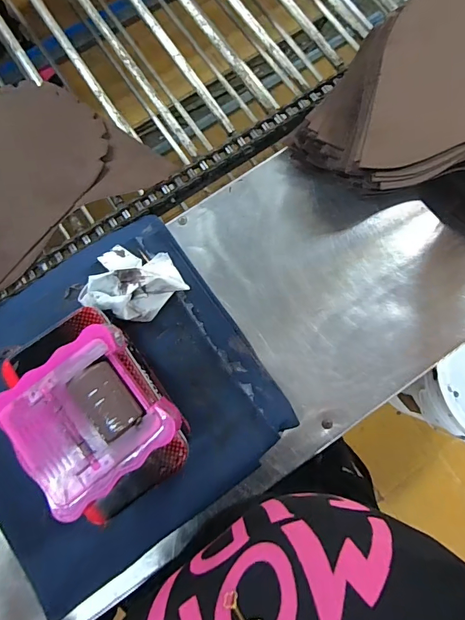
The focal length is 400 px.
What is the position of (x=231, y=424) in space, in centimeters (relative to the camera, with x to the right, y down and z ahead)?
(-0.4, 11.4, 43.2)

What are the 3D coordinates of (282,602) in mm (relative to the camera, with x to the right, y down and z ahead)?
(25, 156, 240)

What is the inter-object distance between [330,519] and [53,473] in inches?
7.64

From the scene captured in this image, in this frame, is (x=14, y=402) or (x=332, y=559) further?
(x=14, y=402)

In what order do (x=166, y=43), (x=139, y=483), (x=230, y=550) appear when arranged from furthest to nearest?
(x=166, y=43)
(x=139, y=483)
(x=230, y=550)

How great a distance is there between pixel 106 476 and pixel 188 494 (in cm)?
14.6

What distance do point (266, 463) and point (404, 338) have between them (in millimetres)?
200

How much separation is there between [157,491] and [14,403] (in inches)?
7.24

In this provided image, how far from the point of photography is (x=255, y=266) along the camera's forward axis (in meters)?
0.465

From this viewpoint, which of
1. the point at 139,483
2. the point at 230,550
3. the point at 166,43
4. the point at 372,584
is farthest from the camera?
the point at 166,43

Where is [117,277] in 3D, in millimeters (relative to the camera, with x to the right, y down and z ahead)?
(-119, -36, 397)

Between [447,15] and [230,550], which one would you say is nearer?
[230,550]

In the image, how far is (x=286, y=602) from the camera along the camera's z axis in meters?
0.239

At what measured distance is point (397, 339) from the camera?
461 millimetres

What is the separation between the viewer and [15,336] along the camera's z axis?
0.420 m

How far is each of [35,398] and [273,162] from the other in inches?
14.16

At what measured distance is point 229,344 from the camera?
449 mm

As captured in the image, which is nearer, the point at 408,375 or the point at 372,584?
the point at 372,584

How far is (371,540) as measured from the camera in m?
0.260

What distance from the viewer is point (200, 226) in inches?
18.19

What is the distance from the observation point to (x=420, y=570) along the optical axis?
0.781 feet

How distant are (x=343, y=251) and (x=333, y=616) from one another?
337 mm

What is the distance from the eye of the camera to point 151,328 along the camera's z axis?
0.431 metres
